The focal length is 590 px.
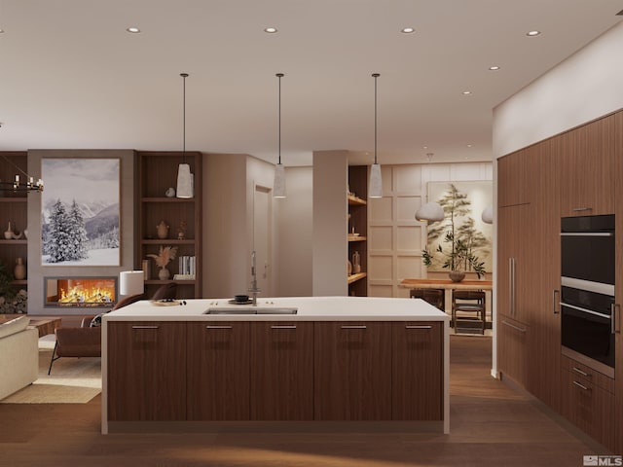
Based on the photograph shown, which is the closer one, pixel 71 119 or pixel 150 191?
pixel 71 119

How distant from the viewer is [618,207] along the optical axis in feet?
11.3

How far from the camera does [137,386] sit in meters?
4.12

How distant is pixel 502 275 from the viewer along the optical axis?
18.6 ft

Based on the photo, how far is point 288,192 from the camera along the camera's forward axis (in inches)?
430

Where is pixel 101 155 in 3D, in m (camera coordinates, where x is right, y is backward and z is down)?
(-3.10, -8.74, -1.16)

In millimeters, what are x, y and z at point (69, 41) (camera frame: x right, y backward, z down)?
(-1579, -3867, -1255)

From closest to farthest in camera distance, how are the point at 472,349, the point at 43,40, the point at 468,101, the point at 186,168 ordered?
1. the point at 43,40
2. the point at 186,168
3. the point at 468,101
4. the point at 472,349

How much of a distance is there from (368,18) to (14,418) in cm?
391

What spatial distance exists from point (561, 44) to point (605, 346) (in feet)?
6.51

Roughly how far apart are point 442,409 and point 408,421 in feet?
0.83

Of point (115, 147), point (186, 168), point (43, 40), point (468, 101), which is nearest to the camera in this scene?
point (43, 40)

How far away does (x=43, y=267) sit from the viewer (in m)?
8.75

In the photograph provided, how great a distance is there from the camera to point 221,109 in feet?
19.6

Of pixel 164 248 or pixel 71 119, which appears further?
pixel 164 248

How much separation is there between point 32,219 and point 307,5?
690cm

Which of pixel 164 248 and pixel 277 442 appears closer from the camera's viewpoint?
pixel 277 442

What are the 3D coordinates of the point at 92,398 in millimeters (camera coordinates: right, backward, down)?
(-1879, -5094, 1419)

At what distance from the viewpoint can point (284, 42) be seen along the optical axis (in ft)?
12.7

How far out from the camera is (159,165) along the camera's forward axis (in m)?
9.25

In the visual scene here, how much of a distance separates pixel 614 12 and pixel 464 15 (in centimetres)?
84

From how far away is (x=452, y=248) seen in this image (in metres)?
10.1

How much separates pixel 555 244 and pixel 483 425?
1442mm
